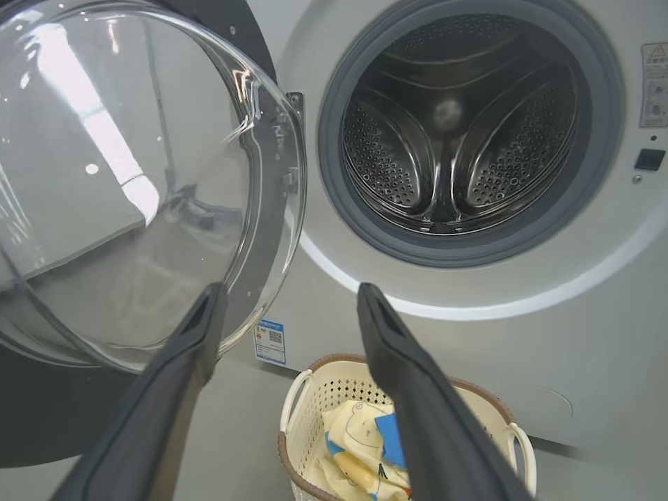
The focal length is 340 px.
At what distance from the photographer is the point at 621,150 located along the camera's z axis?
382mm

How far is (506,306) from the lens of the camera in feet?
1.628

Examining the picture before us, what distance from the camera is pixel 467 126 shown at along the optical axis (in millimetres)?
705

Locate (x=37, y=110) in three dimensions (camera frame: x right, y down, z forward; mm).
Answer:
(-169, -80, 171)

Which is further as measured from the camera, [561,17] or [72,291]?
[561,17]

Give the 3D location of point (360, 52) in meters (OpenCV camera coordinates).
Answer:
(0.030, -0.229, 0.397)

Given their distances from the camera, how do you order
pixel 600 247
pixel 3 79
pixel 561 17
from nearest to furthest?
pixel 3 79 → pixel 561 17 → pixel 600 247

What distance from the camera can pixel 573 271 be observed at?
1.484ft

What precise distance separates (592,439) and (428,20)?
0.621m

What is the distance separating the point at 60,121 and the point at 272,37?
29.1 centimetres

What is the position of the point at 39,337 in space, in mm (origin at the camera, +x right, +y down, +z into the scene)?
(-186, 56, 194)

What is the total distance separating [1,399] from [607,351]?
62.1cm

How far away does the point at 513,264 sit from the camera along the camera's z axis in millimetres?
475

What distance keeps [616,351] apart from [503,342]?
0.416ft

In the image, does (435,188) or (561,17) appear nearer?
(561,17)

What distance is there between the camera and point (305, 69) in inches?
16.39

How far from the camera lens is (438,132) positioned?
719mm

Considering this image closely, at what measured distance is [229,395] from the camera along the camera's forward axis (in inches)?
25.40

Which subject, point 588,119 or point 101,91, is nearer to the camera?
point 101,91

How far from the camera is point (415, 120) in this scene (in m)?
0.713

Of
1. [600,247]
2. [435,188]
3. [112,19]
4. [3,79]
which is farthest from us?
[435,188]

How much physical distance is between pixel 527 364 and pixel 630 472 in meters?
0.264

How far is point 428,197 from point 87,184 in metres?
0.696
